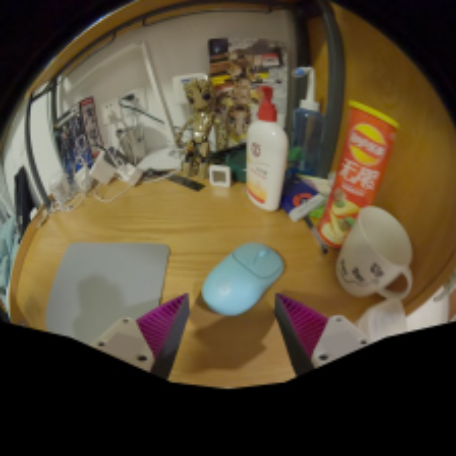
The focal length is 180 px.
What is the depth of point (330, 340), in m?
0.069
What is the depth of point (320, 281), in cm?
20.8
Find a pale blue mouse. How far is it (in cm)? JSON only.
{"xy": [237, 283], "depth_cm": 18.5}
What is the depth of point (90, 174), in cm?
37.0
